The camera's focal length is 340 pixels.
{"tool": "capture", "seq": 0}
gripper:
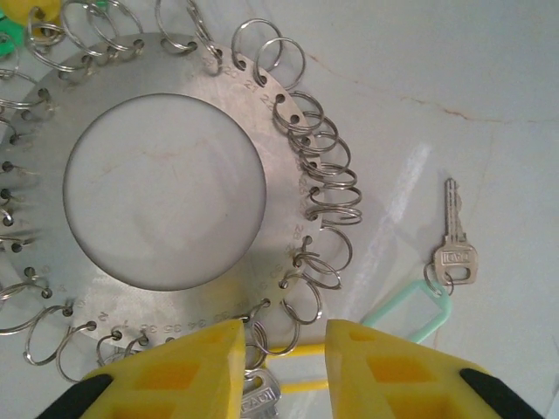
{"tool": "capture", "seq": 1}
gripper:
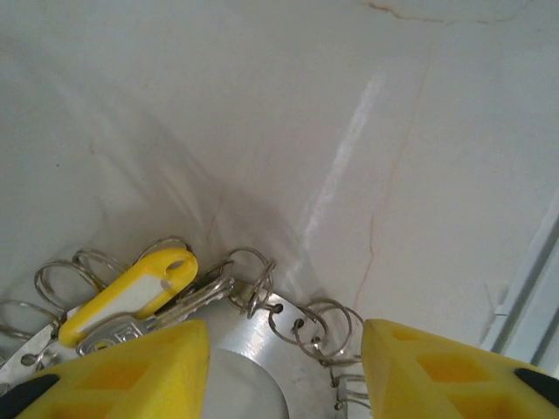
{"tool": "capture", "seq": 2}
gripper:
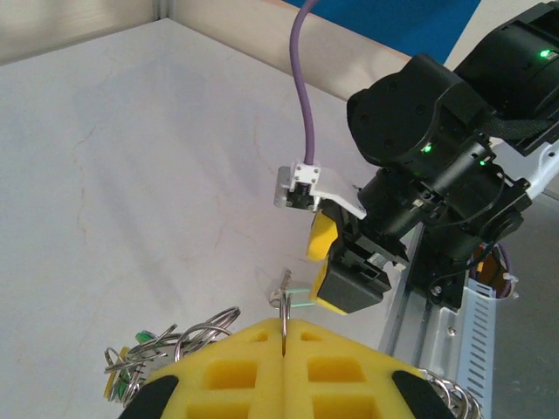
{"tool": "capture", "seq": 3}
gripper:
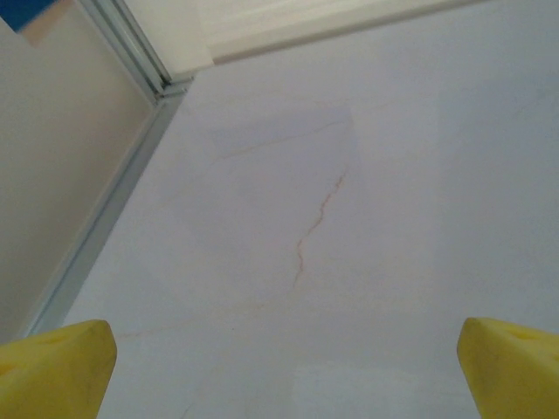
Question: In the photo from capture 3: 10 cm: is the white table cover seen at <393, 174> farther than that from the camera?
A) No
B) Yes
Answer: B

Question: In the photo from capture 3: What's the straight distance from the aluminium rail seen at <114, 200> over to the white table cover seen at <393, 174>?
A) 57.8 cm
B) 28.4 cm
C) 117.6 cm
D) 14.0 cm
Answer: B

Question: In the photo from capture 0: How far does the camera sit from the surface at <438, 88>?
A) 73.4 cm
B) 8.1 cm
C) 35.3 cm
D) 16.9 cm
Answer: D

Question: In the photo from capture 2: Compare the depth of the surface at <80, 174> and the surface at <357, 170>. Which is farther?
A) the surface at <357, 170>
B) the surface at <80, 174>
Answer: A

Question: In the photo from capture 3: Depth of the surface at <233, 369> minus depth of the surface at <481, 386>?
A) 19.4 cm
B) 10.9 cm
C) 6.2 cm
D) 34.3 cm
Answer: B

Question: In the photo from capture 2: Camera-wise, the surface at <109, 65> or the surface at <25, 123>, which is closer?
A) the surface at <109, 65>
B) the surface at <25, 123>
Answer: B

